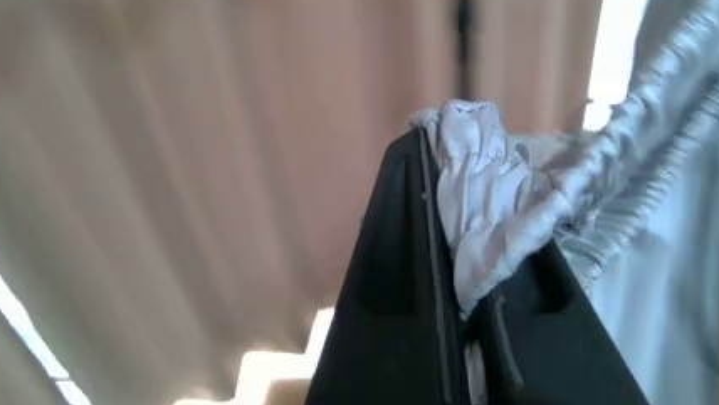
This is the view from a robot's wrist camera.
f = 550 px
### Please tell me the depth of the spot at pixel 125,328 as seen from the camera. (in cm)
around 99.5 cm

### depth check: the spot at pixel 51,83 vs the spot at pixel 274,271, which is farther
the spot at pixel 274,271

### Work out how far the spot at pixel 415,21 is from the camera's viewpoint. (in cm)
around 102.1 cm

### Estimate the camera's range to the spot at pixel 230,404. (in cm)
around 120.1 cm

